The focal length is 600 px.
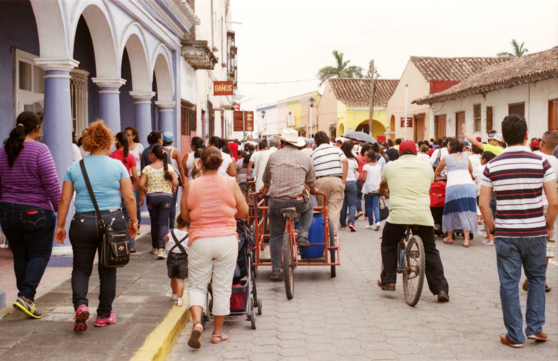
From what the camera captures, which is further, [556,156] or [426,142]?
[426,142]

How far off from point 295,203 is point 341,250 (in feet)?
11.2

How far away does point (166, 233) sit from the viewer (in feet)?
28.6

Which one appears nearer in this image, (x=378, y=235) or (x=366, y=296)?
(x=366, y=296)

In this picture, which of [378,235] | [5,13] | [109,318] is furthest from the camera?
[378,235]

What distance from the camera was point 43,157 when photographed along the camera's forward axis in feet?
17.9

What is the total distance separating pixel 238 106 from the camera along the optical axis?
139 feet

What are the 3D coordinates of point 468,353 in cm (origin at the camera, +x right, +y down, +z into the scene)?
(155, 142, 493)

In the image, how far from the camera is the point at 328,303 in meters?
6.63

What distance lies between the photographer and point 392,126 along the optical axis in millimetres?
37594

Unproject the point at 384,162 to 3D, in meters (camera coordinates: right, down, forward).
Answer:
(2.43, -0.41, 13.95)

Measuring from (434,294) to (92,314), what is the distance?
146 inches

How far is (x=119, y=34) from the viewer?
9.91 meters

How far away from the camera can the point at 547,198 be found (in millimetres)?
5078

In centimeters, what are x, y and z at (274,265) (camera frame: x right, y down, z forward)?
(-5, 103, 725)

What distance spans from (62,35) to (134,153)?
2.31 m

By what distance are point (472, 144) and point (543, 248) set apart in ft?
20.0

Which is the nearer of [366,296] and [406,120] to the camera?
[366,296]

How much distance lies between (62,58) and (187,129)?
937 cm

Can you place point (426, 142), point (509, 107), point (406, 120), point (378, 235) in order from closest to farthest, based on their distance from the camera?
point (378, 235), point (426, 142), point (509, 107), point (406, 120)

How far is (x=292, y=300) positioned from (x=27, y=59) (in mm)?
6037

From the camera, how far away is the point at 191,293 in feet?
16.6

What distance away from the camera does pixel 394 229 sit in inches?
263
